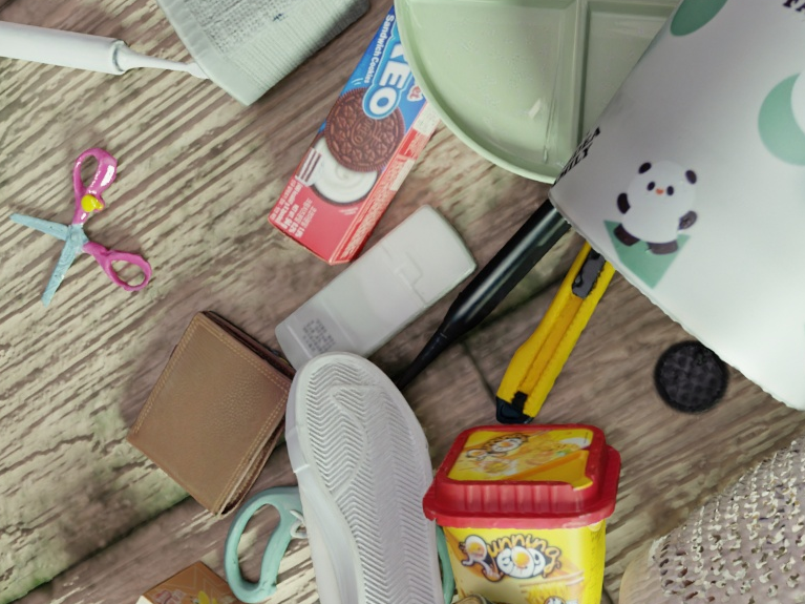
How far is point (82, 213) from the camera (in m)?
0.72
